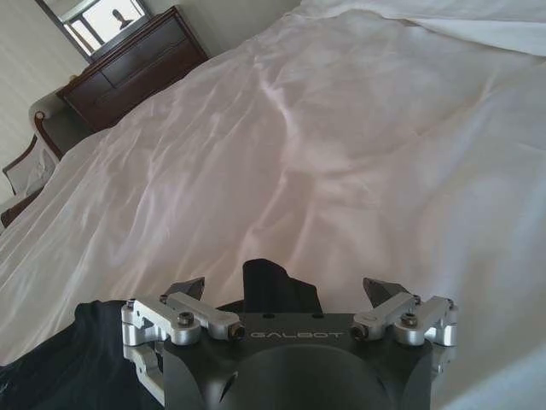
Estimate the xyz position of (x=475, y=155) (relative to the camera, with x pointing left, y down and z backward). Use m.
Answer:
(-0.148, -0.038, -0.236)

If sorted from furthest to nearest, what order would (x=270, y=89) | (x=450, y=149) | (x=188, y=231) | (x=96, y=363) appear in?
(x=270, y=89), (x=188, y=231), (x=96, y=363), (x=450, y=149)

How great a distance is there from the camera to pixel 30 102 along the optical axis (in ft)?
9.60

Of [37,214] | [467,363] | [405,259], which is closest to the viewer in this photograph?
[467,363]

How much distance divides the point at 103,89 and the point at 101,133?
1.51 m

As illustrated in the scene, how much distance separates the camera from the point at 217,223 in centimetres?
38.0

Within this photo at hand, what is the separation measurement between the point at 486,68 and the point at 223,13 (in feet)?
9.85

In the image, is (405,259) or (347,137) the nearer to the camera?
(405,259)

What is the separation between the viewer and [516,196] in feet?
0.65

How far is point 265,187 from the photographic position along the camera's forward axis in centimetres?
38.6

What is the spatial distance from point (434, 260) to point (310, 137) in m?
0.23

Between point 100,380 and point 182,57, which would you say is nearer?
point 100,380

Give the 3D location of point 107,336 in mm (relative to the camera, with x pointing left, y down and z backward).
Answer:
(151, 120, -311)

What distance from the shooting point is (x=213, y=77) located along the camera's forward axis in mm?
1020

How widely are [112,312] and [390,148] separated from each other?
0.31 m

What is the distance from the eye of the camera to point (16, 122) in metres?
3.00

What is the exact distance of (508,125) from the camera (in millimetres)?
238

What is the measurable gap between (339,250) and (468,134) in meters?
0.13

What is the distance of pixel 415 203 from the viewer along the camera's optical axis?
23.9cm

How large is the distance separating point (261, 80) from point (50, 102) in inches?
95.82

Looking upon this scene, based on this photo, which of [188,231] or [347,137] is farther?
[188,231]

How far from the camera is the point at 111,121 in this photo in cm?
269.9

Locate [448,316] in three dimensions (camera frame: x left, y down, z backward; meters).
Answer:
(-0.075, 0.045, -0.139)
